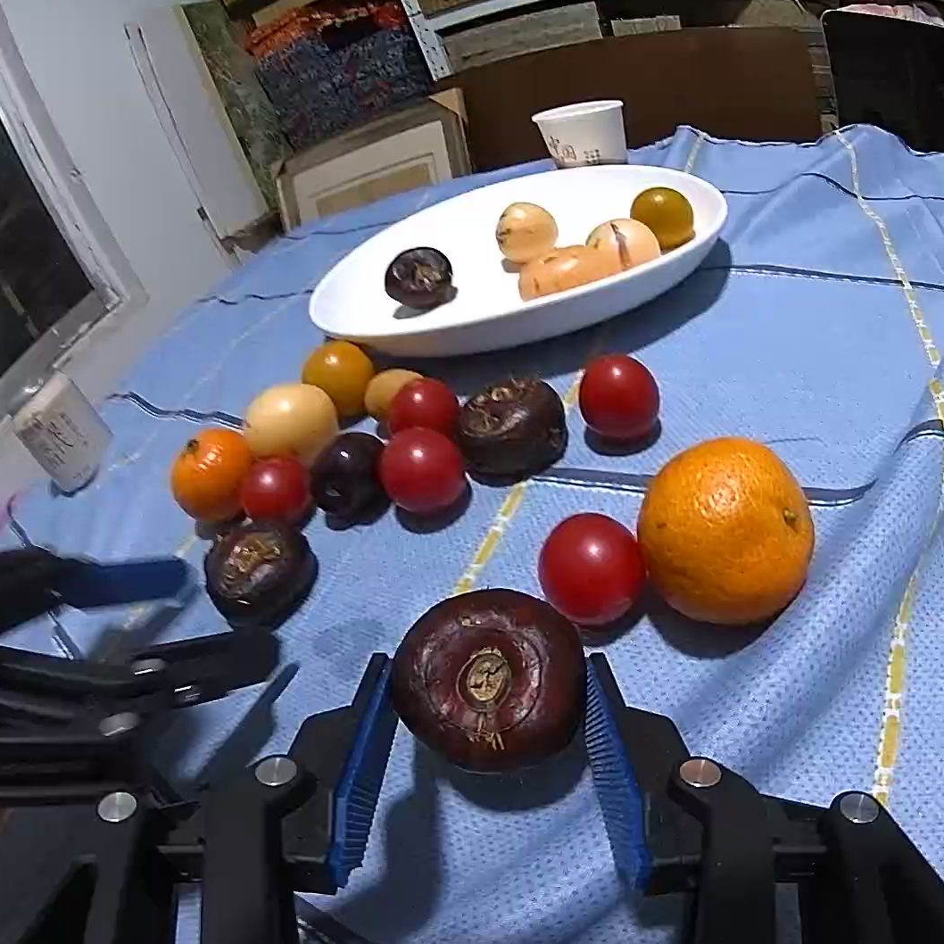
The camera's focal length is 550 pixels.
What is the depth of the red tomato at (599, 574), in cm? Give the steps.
Physical span ≈ 2.9 cm
Endpoints: (549, 533), (633, 603)
Span in pixels = √((633 − 549)² + (603 − 533)²) = 109 px
Distance from the camera = focal length × physical span ÷ span in pixels = 550 × 2.9 ÷ 109 = 14.6 cm
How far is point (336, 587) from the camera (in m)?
0.190
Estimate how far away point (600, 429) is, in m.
0.186
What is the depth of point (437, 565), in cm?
18.3
